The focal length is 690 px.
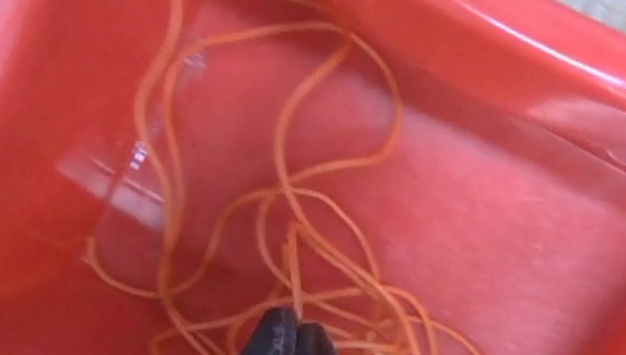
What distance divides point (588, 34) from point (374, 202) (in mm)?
90

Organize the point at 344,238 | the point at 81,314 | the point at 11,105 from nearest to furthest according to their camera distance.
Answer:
1. the point at 11,105
2. the point at 81,314
3. the point at 344,238

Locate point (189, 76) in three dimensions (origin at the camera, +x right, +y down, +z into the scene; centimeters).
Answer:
(-3.5, -2.8, 19.6)

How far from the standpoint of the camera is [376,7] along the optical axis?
13.7 centimetres

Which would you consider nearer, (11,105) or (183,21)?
(11,105)

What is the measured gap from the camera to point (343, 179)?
19.3cm

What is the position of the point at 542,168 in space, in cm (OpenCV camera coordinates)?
(6.1, -0.2, 18.5)

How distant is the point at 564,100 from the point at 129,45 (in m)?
0.10

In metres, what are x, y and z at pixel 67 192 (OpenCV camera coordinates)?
(-0.061, 0.004, 0.170)

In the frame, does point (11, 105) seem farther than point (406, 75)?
No

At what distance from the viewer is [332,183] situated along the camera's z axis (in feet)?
0.63

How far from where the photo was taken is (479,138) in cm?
18.6

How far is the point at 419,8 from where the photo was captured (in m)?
0.12

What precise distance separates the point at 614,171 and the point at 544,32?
8.4cm

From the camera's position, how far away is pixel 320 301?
0.20 metres

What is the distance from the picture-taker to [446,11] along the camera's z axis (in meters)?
0.12

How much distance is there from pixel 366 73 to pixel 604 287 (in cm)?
8.7

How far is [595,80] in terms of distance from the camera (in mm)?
111

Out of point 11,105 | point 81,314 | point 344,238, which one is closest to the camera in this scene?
point 11,105

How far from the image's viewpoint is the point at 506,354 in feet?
0.62

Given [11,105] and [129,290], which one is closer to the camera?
[11,105]

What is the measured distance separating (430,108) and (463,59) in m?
0.05
